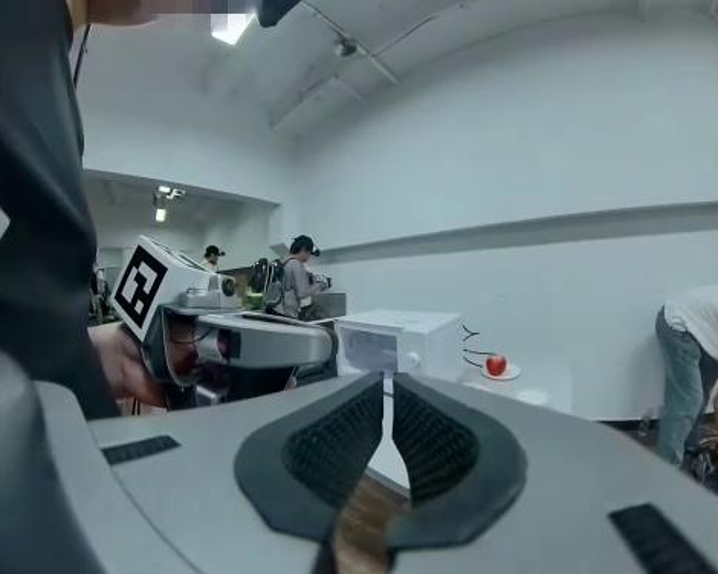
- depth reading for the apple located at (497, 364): 2.5 ft
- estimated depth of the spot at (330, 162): 7.8 ft
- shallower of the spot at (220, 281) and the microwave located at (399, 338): the spot at (220, 281)
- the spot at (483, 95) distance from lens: 4.0 ft
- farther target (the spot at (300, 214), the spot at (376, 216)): the spot at (300, 214)
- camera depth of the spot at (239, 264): 13.8 ft
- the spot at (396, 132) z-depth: 5.8 ft
